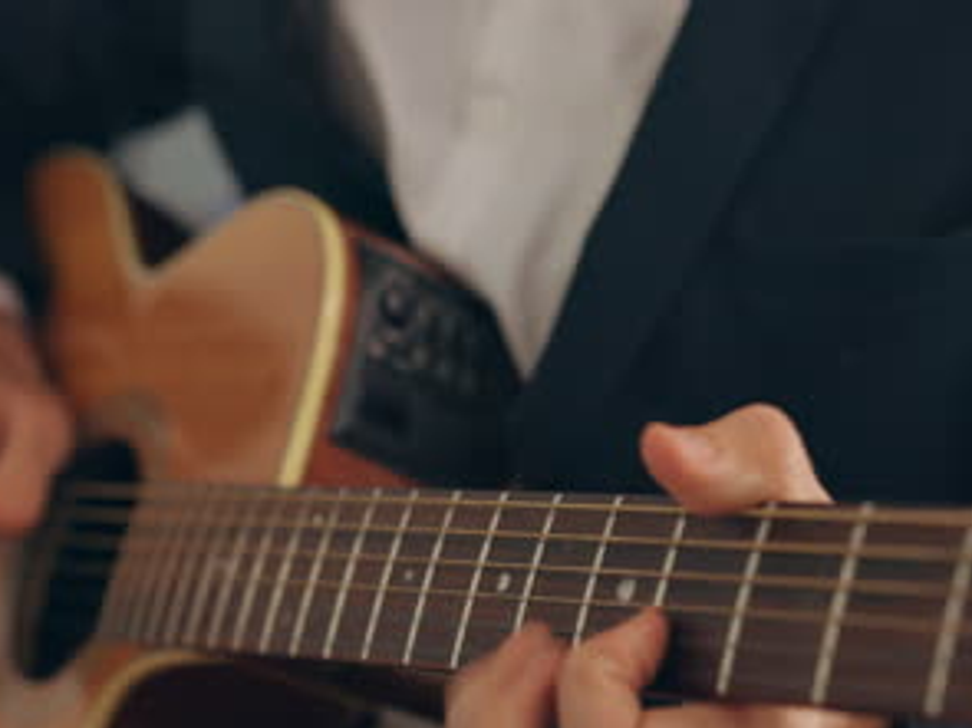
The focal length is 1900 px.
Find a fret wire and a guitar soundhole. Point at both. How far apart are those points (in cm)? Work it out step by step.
Fret wire: at (953, 617), depth ≈ 42.9 cm
Guitar soundhole: at (74, 558), depth ≈ 76.2 cm
Difference across the image ≈ 30.7 cm
Depth difference = 76.2 - 42.9 = 33.3 cm
Distance = √(difference across the image² + depth difference²) = √(30.7² + 33.3²) = 45.3 cm
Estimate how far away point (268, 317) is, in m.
0.71
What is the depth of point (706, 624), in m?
0.47
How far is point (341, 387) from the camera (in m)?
0.68
